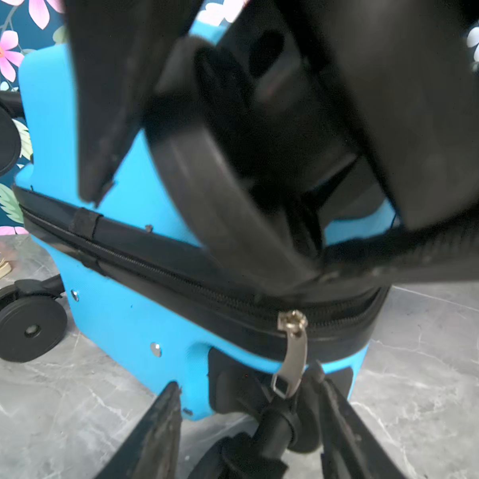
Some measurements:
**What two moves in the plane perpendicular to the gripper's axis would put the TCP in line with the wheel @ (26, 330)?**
It's 19.8 centimetres to the left and 8.1 centimetres down.

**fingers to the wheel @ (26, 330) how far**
My estimate: 24.3 centimetres.

